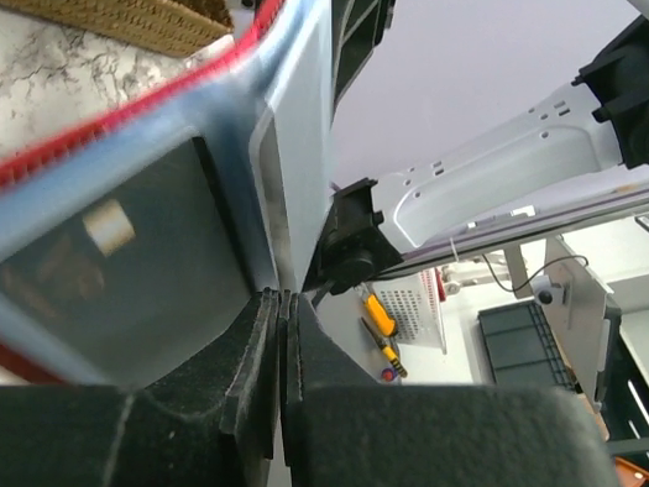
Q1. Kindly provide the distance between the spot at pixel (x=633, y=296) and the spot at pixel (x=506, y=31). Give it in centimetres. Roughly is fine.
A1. Around 285 cm

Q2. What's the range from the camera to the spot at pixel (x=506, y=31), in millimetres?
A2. Around 629 mm

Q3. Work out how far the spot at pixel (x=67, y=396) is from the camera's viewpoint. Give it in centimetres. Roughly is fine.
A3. Around 3 cm

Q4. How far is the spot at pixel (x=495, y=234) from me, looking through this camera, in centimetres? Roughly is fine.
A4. Around 80 cm

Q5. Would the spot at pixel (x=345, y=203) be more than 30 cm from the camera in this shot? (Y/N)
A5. Y

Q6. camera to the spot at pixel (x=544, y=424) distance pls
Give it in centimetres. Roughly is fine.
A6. Around 3 cm

